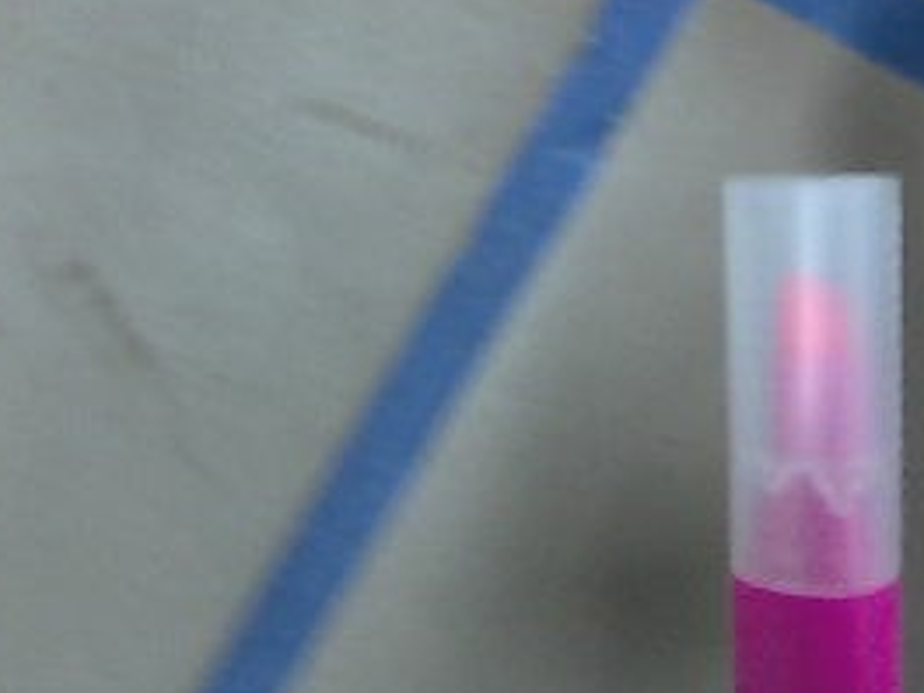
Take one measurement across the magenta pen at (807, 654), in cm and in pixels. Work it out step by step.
Actual span ≈ 1.4 cm
Edge pixels: (736, 655), (897, 654)
Span in the image = √((897 − 736)² + (655 − 654)²) = 161 px
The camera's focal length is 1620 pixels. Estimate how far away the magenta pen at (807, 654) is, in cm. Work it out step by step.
Distance = focal length × actual span / span in the image = 1620 × 1.4 / 161 = 14.1 cm
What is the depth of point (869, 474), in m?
0.14
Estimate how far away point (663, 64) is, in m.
0.20
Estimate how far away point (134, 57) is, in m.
0.19
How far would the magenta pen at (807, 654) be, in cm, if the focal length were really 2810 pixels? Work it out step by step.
Distance = focal length × actual span / span in the image = 2810 × 1.4 / 161 = 24.4 cm
